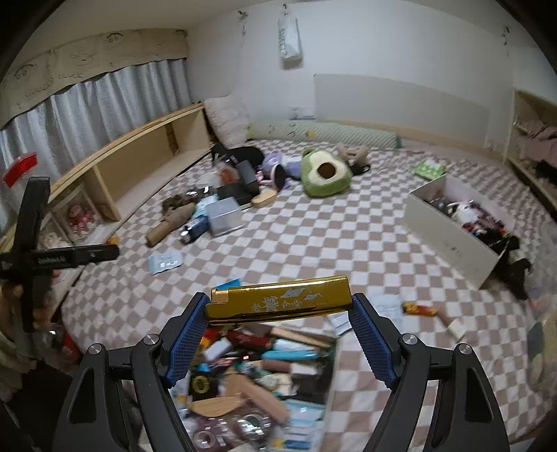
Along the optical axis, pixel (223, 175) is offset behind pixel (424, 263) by 31 cm.
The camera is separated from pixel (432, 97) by 81 cm.
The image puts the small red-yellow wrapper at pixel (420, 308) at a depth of 35 cm.
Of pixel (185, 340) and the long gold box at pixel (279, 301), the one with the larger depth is the long gold box at pixel (279, 301).
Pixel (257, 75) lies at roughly 106 cm from the camera.
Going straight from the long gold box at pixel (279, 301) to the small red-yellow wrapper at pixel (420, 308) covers 39 cm.
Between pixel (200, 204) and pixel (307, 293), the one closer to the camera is pixel (307, 293).
